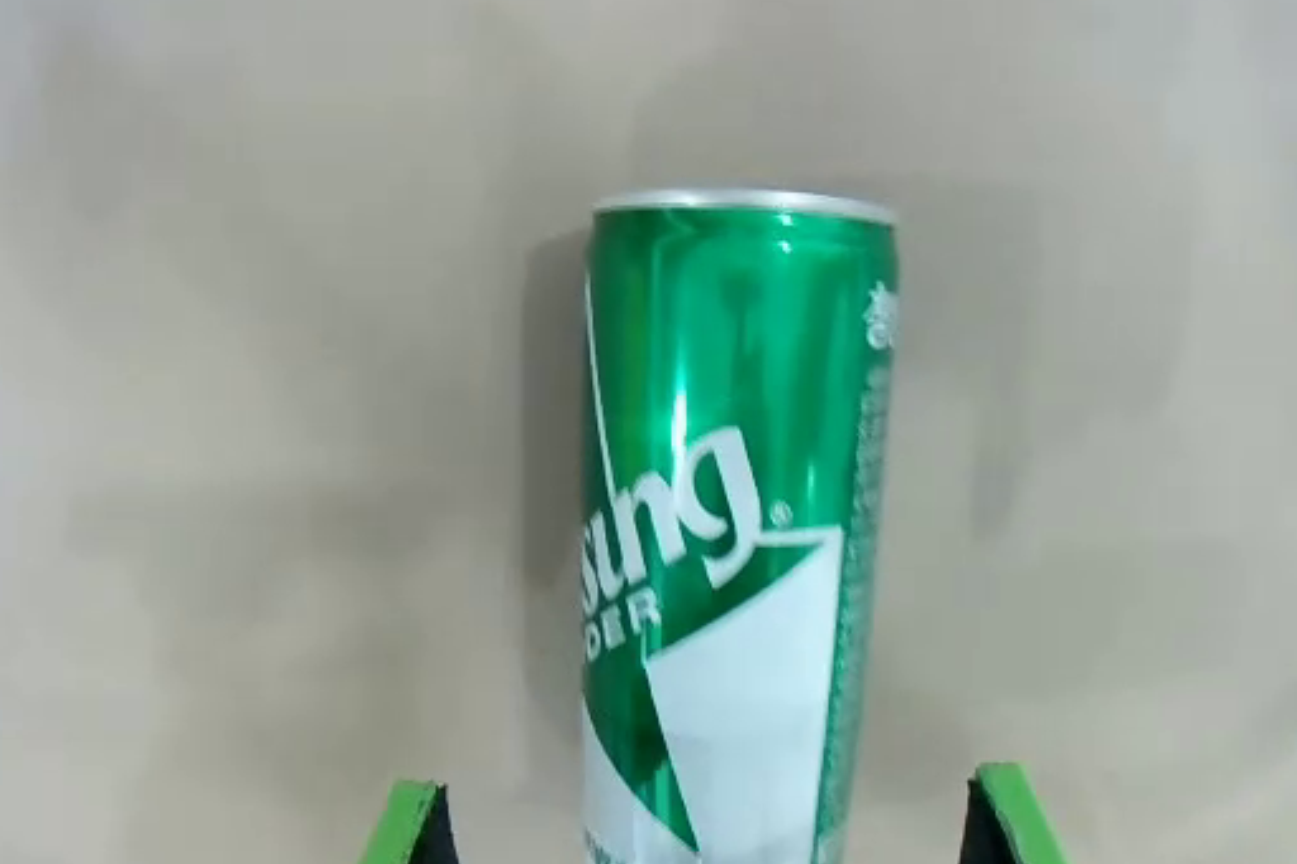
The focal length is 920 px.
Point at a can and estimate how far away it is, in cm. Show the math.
Pixel: (725, 606)
Opposite edges: (580, 570), (871, 576)
Size in the image = √((871 - 580)² + (576 - 570)²) = 291 px
True size ≈ 4.7 cm
Depth = focal length × true size / size in the image = 920 × 4.7 / 291 = 14.9 cm
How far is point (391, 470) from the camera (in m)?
0.175
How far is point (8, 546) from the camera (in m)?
0.170
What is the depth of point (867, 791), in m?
0.207
